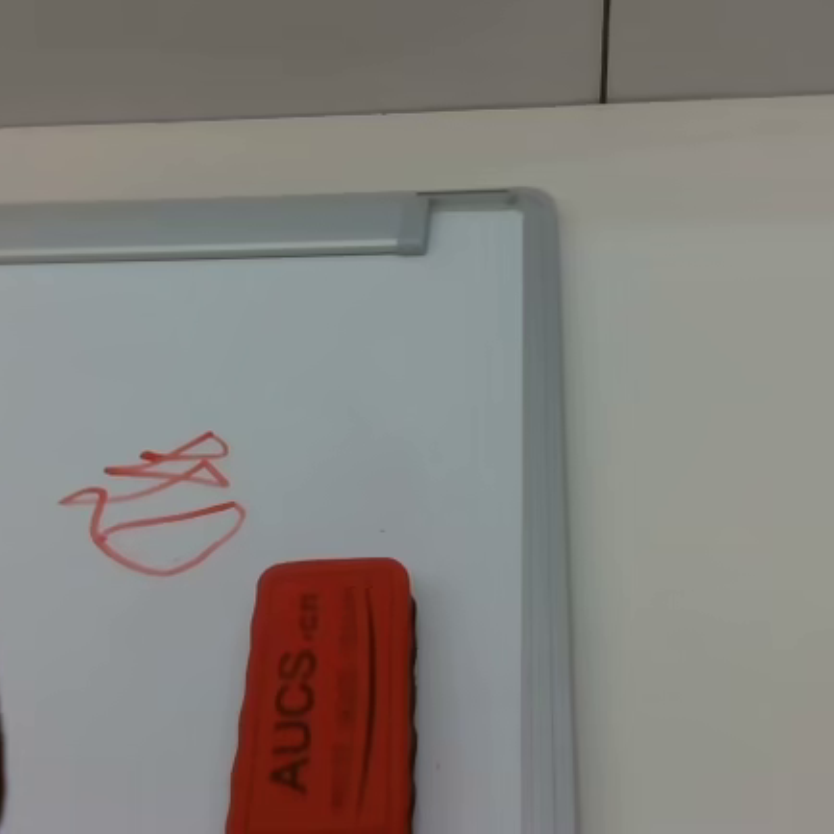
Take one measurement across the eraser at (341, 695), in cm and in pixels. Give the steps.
Physical span ≈ 5.7 cm
Opposite edges: (245, 695), (414, 695)
Apparent span = 414 - 245 = 169 px
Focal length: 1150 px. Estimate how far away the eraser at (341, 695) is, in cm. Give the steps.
Depth = focal length * physical span / apparent span = 1150 * 5.7 / 169 = 38.8 cm
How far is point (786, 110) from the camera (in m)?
0.65
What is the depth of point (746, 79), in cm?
65.7
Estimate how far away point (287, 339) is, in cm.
54.9
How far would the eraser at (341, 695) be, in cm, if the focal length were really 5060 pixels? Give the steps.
Depth = focal length * physical span / apparent span = 5060 * 5.7 / 169 = 170.7 cm
